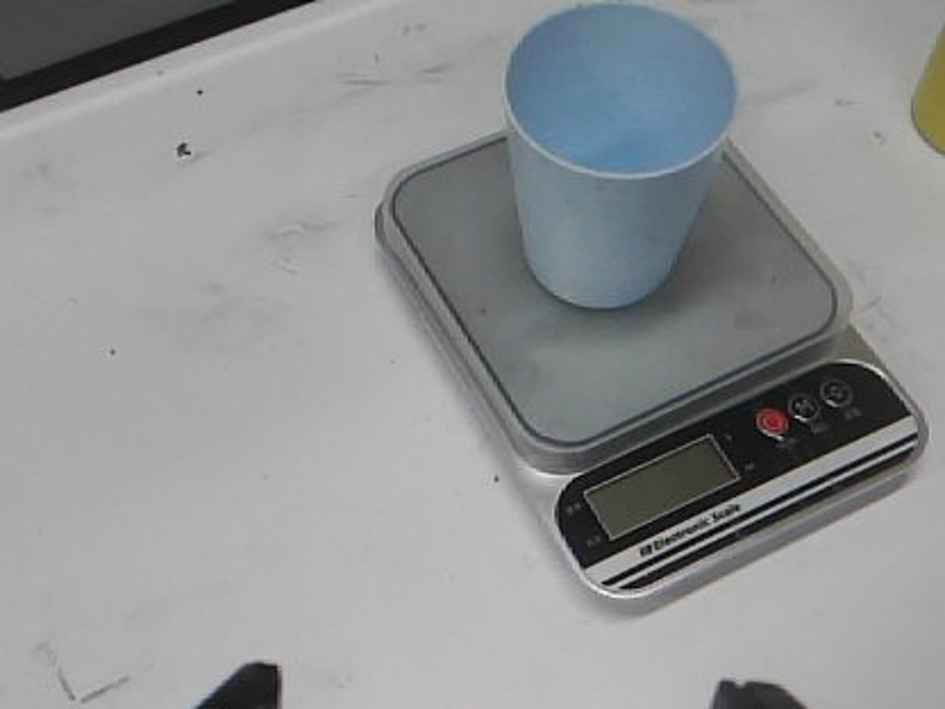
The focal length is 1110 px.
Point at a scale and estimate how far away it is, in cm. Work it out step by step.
Pixel: (691, 426)
Edge pixels: (488, 420), (806, 238)
Apparent size = √((806 − 488)² + (420 − 238)²) = 366 px
Physical size ≈ 14.5 cm
Distance = focal length × physical size ÷ apparent size = 1110 × 14.5 ÷ 366 = 44.0 cm
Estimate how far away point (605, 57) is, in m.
0.378
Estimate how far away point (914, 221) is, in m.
0.488
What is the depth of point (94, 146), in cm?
49.9
